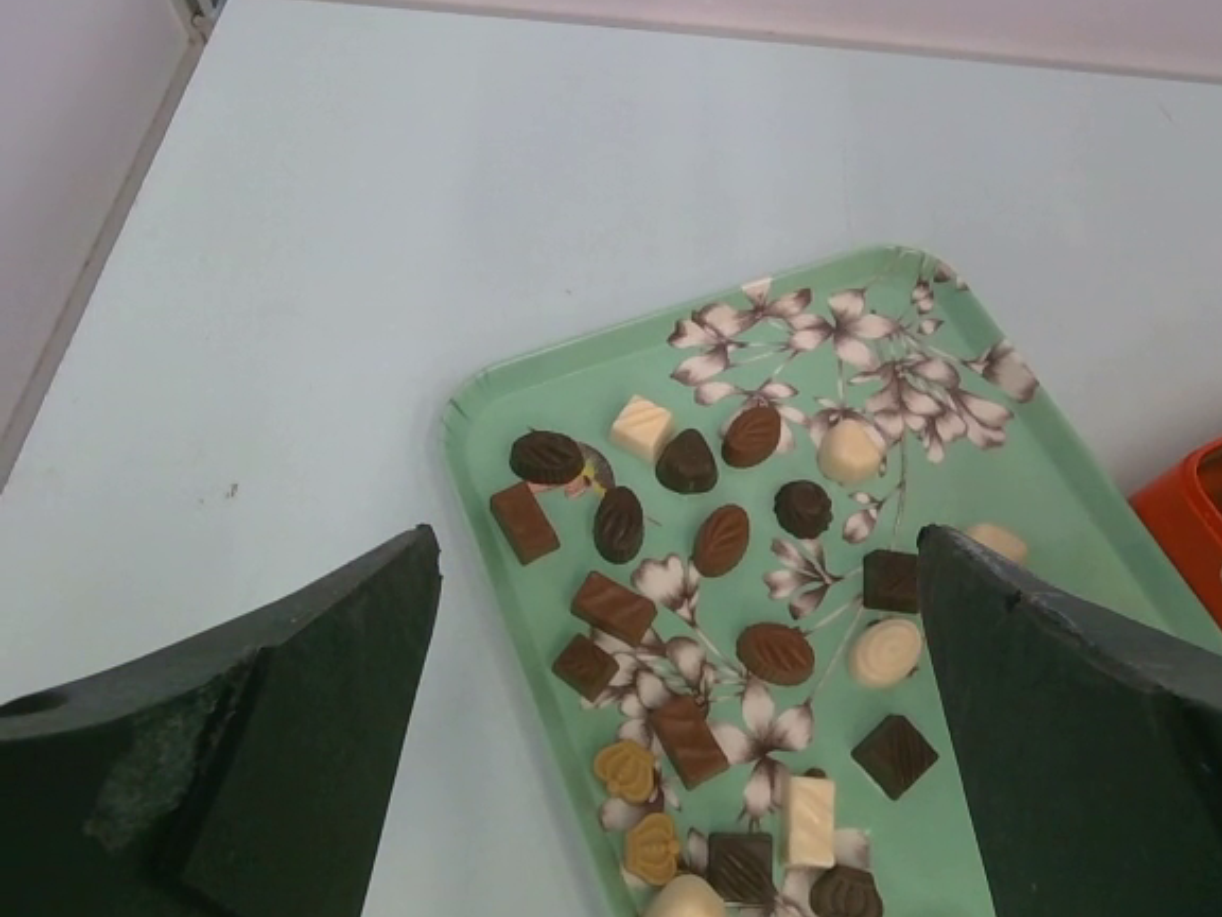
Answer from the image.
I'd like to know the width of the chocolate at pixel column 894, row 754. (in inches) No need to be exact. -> 1 inch
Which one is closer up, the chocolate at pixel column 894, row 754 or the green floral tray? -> The chocolate
